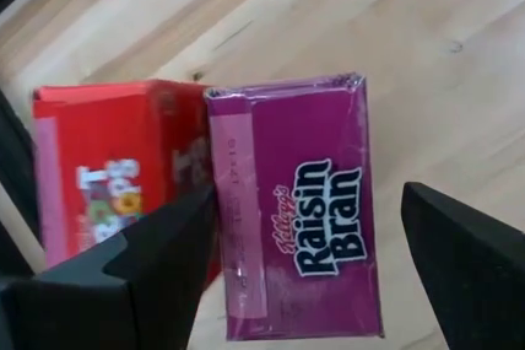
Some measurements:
gripper-frame in-plane end effector move to the red box located at <111, 184> (cm) = left 5.8, up 0.3
gripper-frame in-plane end effector move to the magenta Raisin Bran box located at <301, 209> (cm) = left 0.4, down 0.0
